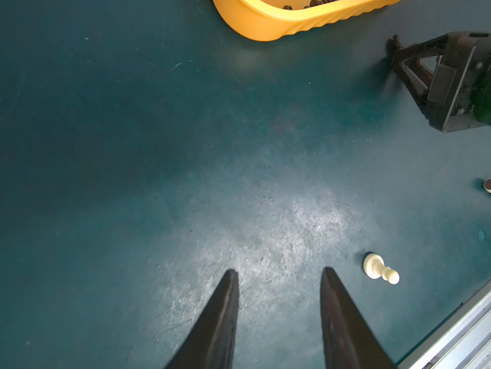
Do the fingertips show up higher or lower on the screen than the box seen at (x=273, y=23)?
lower
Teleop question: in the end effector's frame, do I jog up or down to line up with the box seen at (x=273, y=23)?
up
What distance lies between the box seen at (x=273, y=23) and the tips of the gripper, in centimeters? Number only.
14.8
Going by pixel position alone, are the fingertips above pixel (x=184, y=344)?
yes
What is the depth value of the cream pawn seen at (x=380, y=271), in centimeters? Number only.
23.2
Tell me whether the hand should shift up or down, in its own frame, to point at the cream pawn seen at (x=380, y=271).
down
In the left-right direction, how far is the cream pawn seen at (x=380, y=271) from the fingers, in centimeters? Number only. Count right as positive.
+9.5
